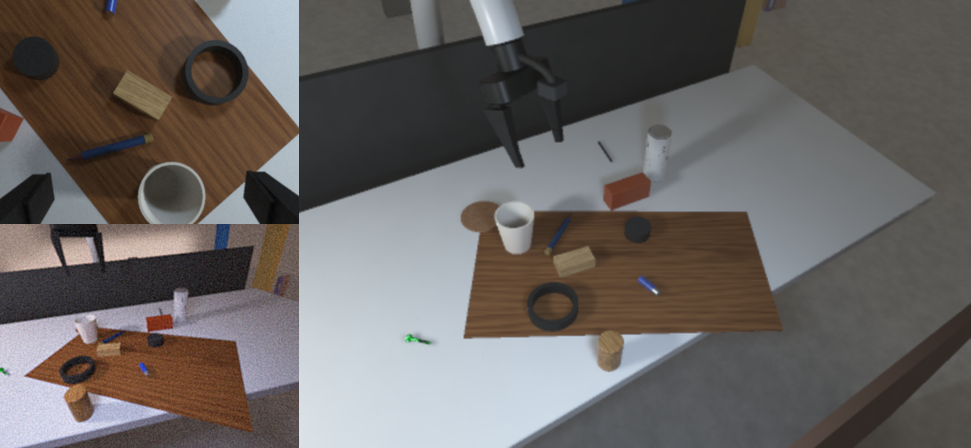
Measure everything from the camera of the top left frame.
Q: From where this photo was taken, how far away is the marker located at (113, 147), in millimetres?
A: 341 millimetres
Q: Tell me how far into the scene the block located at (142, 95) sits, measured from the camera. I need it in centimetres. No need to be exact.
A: 34 centimetres
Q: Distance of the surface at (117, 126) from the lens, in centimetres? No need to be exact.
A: 36 centimetres
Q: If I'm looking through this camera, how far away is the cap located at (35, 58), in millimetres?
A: 333 millimetres
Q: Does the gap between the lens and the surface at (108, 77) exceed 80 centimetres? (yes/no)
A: no
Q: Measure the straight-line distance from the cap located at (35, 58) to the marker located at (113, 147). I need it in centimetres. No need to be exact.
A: 16 centimetres
